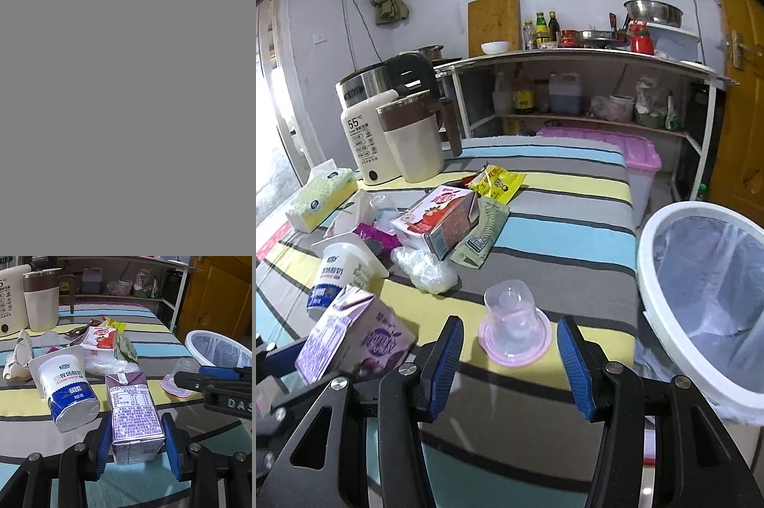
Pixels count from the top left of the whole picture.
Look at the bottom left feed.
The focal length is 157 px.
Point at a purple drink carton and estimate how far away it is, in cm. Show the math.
Pixel: (131, 399)
Opposite edges: (111, 420), (158, 415)
Apparent size = √((158 − 111)² + (420 − 415)²) = 47 px
True size ≈ 3.3 cm
Depth = focal length × true size ÷ apparent size = 157 × 3.3 ÷ 47 = 11.0 cm
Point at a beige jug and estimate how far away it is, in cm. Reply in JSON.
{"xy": [40, 299], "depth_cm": 24.5}
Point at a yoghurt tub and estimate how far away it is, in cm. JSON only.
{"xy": [68, 386], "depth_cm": 12.5}
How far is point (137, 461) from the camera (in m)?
0.123
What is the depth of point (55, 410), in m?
0.117
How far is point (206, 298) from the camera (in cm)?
109.9
